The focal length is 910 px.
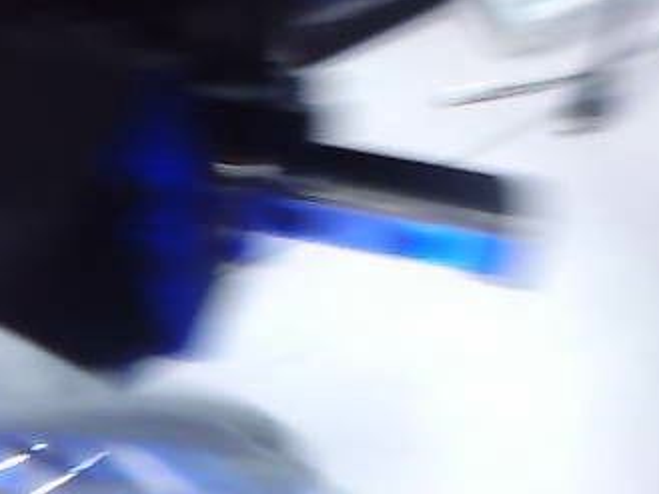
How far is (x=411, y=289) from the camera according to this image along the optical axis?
47.9 centimetres

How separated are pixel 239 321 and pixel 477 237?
373 mm

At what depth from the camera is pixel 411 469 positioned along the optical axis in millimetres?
392

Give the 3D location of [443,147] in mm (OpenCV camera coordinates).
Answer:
(72, -63, 569)

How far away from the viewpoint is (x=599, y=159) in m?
0.51

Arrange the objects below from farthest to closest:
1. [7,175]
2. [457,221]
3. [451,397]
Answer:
[451,397] > [457,221] > [7,175]

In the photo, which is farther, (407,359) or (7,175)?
(407,359)

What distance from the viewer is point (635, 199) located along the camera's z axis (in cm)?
47.0

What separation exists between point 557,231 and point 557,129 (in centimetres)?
9.4

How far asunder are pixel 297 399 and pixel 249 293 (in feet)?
0.31

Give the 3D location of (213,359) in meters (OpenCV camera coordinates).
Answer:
(-0.061, 0.060, 0.493)

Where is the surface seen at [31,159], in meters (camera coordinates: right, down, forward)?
(-0.039, -0.012, 0.125)

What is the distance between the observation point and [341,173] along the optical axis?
0.15m

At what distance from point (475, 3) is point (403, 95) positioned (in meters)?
0.11

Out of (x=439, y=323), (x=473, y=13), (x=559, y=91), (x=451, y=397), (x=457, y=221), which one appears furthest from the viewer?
(x=473, y=13)

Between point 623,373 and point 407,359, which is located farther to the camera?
point 407,359

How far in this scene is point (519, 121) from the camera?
0.56 metres

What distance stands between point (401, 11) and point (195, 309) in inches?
22.87

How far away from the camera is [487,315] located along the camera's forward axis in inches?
17.54

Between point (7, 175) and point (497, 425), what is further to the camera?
point (497, 425)

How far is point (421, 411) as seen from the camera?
41.4 cm

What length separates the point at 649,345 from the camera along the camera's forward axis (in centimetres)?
39.6
